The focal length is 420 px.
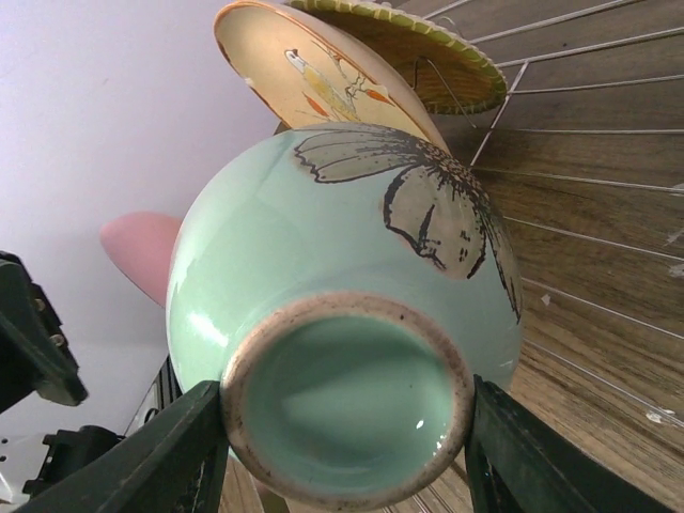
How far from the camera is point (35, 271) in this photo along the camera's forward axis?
2.240 feet

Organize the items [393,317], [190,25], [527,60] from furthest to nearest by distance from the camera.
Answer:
[190,25] > [527,60] > [393,317]

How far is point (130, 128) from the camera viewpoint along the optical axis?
0.682m

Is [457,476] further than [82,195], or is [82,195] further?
[82,195]

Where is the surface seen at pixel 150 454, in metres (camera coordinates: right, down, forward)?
(-0.028, 0.029, 0.061)

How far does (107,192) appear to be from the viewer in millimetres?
694

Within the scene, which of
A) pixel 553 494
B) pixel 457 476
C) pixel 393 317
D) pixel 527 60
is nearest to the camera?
pixel 553 494

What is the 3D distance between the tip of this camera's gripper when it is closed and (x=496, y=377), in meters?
0.039

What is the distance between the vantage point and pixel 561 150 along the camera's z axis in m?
0.272

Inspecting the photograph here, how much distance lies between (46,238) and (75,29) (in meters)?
0.328

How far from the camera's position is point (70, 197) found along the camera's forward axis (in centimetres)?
67.3

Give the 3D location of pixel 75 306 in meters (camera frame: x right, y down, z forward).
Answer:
(-0.462, 0.087, 0.722)

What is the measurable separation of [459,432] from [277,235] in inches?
2.26

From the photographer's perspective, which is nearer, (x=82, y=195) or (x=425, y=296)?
(x=425, y=296)

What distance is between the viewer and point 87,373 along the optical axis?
0.763m

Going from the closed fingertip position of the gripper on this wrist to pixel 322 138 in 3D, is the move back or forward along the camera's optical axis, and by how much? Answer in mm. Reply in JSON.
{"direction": "forward", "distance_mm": 22}

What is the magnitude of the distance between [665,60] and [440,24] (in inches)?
11.93

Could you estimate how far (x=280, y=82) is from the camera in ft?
1.097

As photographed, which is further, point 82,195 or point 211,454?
point 82,195

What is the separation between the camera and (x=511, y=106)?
1.080ft

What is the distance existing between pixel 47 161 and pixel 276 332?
73.9 centimetres

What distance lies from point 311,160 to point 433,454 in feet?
0.244

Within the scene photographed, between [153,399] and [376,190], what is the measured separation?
80.6cm

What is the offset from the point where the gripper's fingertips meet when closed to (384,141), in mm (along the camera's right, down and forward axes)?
(11, -66, 20)

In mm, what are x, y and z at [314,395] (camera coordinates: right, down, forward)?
(-5, 30, 90)

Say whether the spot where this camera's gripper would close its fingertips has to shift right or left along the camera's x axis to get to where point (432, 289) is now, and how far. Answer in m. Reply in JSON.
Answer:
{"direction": "right", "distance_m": 0.019}

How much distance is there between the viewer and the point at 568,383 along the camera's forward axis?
0.681ft
